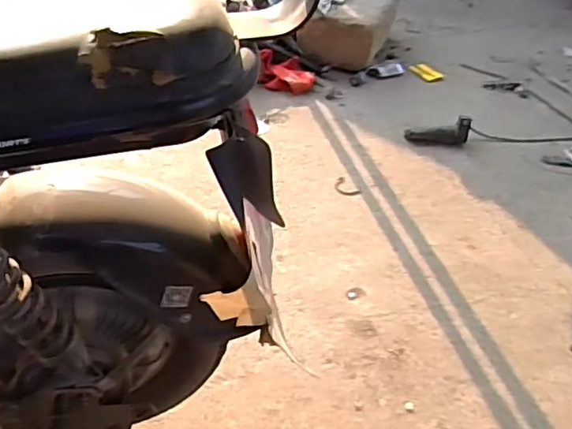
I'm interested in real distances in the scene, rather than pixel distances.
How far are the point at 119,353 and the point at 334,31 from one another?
3.374 ft

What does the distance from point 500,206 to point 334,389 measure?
51.9 cm

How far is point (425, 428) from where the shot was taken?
823mm

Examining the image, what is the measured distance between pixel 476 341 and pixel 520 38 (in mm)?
916

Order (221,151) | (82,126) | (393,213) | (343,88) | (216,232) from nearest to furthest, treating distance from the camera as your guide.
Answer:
(82,126)
(221,151)
(216,232)
(393,213)
(343,88)

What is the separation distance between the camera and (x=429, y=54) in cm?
150.2

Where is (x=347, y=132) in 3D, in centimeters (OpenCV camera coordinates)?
(12.8, -18.3, 128.3)

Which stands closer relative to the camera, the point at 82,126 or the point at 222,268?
the point at 82,126

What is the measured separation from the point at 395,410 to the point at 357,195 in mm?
434

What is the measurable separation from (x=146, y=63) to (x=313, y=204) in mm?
808

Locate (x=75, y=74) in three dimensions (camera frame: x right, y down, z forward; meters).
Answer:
(-0.137, -0.091, 0.348)

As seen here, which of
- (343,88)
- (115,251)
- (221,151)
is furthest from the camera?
(343,88)

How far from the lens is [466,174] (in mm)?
1212

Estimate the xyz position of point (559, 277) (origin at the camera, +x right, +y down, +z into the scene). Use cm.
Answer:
(43.8, 10.1, 101.8)

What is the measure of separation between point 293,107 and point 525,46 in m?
0.613

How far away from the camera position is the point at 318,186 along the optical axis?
1.168 meters

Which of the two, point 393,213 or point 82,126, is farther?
point 393,213

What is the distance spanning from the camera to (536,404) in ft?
2.840

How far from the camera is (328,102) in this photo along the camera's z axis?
1.368 meters

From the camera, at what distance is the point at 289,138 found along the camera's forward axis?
1312 millimetres

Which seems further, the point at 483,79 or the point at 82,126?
the point at 483,79

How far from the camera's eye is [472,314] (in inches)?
38.49

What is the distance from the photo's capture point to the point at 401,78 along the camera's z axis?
1404mm
